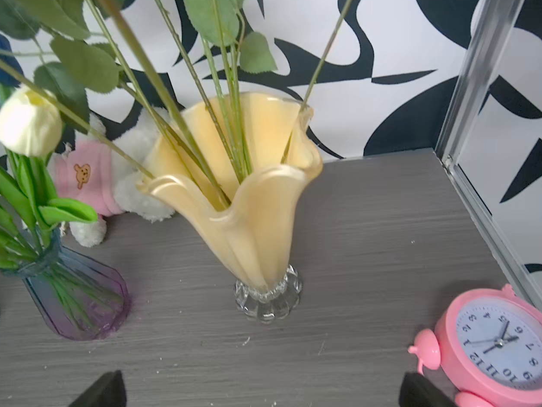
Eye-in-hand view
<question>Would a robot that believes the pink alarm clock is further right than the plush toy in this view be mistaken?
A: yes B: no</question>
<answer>B</answer>
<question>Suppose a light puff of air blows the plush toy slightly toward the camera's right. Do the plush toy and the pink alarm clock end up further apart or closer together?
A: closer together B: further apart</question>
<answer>A</answer>
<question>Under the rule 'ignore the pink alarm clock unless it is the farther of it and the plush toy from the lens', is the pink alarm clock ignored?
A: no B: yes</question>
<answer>B</answer>
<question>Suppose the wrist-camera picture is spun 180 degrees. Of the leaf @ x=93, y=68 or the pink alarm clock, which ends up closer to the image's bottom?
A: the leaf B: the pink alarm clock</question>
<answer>A</answer>
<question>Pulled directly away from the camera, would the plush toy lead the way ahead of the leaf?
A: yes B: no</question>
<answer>A</answer>
